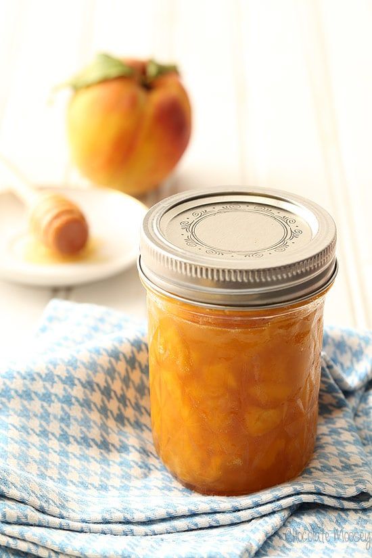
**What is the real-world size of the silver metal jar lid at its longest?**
2.8 inches

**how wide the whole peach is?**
2.8 inches

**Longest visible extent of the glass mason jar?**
4.4 inches

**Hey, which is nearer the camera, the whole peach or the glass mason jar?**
the glass mason jar

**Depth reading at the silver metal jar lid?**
17.0 inches

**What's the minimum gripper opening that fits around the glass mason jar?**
2.5 inches

